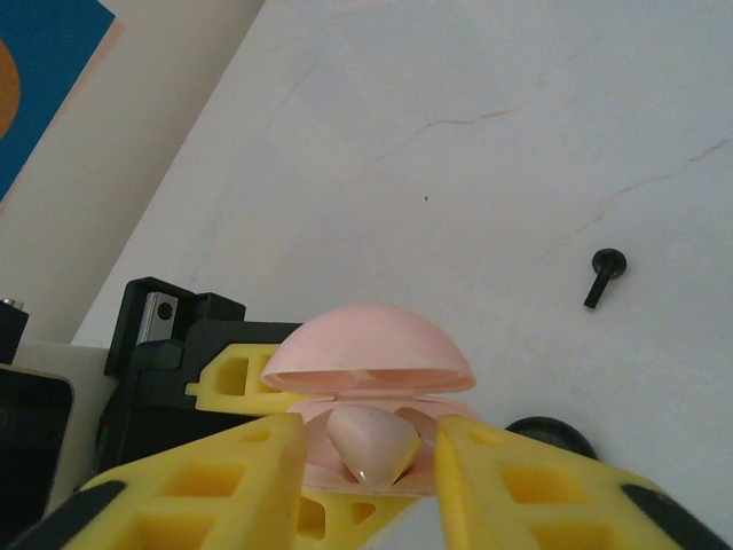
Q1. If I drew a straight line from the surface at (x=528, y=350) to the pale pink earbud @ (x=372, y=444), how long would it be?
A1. Approximately 17.4 centimetres

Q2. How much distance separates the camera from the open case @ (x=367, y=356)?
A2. Approximately 9.0 centimetres

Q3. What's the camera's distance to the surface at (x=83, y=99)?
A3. Approximately 58.4 centimetres

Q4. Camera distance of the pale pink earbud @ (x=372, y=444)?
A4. Approximately 9.1 centimetres

